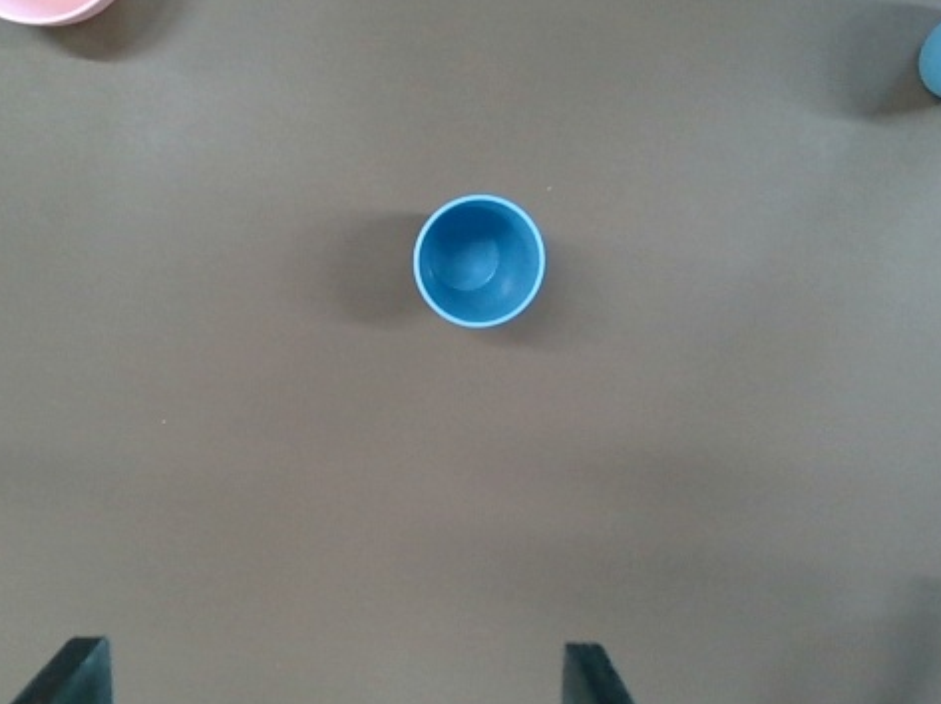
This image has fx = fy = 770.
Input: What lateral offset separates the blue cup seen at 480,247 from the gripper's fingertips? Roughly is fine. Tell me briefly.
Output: Roughly 0.08 metres to the right.
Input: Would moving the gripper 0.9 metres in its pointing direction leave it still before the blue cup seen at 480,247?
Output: no
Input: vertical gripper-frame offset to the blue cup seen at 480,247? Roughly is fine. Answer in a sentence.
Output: The blue cup seen at 480,247 is 0.11 metres up.
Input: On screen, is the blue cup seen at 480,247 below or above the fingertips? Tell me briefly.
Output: In the photo, the blue cup seen at 480,247 is above the fingertips.
